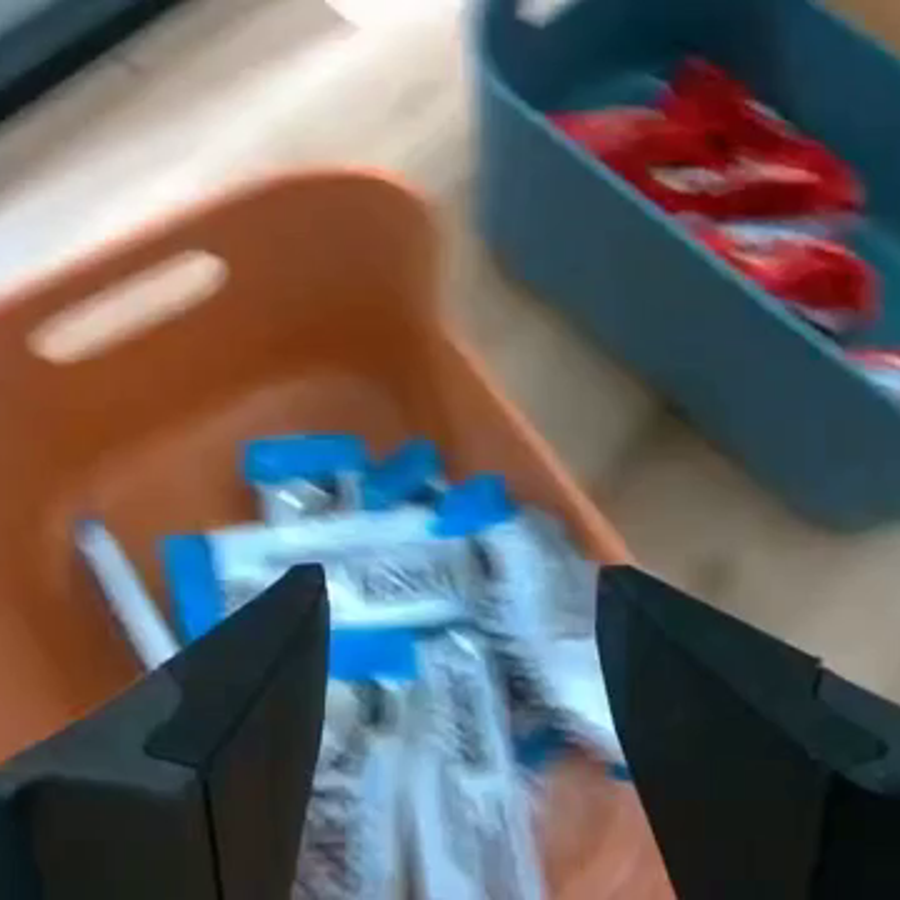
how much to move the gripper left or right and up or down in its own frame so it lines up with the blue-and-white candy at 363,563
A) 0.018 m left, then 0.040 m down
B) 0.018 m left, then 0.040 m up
A)
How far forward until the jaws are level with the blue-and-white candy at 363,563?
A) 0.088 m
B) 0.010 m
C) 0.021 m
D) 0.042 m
A)
